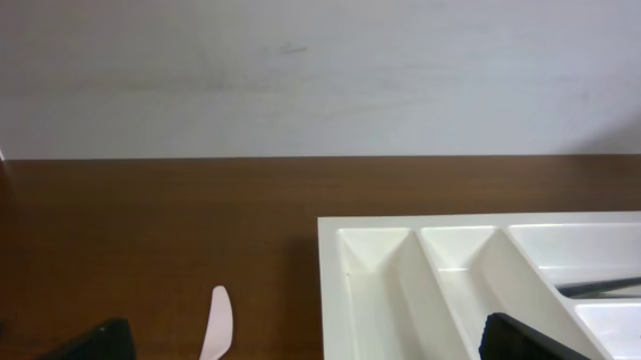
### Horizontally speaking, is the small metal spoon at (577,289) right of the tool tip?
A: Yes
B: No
A

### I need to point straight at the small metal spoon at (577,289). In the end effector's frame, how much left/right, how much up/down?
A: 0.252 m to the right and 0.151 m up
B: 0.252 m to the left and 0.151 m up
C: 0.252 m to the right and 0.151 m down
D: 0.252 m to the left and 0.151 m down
C

